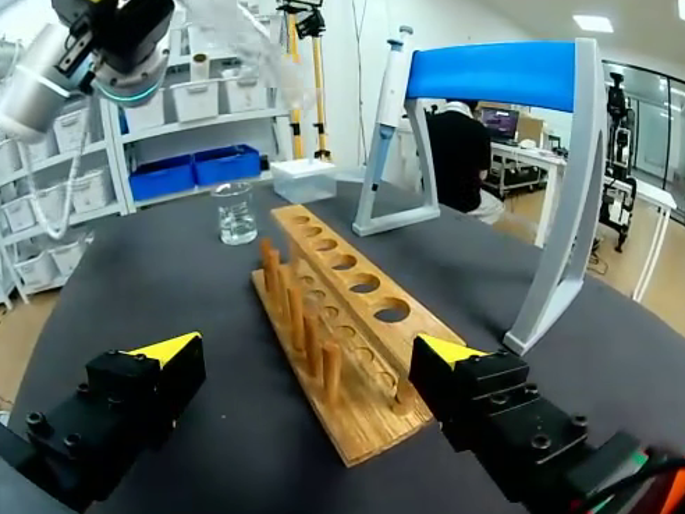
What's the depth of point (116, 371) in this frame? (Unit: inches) It's 2.4in away.
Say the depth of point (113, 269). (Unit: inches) I'd estimate 14.0in.
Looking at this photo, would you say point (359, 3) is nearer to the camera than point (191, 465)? No
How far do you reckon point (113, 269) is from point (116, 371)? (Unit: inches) Roughly 16.3in.
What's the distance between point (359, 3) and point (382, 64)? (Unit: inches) It comes to 26.5in.
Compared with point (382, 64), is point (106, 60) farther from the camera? No
